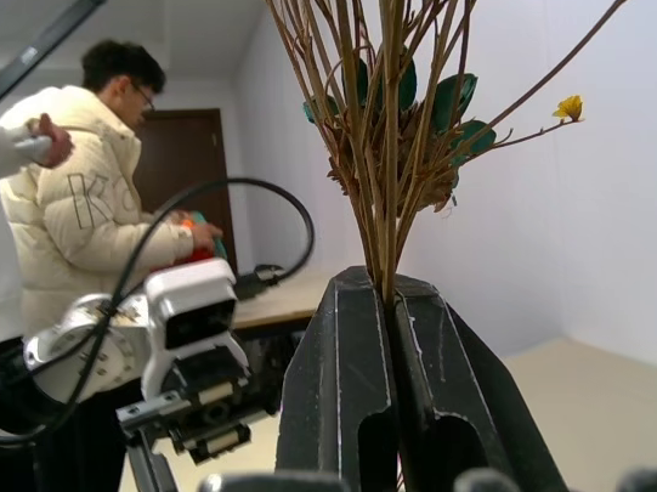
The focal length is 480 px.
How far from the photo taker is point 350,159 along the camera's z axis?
3.64 inches

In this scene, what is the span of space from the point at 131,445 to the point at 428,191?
0.218 meters

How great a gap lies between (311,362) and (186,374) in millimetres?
210

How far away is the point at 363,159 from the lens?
8.9 cm

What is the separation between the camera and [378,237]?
0.090 meters

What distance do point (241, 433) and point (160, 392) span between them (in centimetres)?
5.0

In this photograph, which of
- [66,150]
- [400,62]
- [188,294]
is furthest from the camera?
[66,150]

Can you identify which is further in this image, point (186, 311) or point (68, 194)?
point (68, 194)

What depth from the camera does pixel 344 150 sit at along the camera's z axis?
9.3 centimetres

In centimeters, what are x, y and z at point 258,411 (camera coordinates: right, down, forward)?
(-4.1, 9.6, 28.2)

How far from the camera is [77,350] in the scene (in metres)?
0.311

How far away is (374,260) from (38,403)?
12.58 inches

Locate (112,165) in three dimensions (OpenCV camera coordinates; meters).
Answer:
(-0.510, -0.190, 1.134)

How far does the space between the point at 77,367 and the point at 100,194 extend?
0.876m

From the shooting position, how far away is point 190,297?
0.811 feet

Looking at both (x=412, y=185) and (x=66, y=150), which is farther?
(x=66, y=150)

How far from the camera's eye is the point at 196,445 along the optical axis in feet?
0.855

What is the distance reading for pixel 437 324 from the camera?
73 mm

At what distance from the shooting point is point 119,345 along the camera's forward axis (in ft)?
1.052

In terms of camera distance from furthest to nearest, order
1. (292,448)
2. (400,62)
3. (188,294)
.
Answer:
1. (188,294)
2. (400,62)
3. (292,448)

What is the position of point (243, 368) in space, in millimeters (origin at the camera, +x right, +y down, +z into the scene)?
(-48, 69, 272)

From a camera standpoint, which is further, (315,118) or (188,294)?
(188,294)
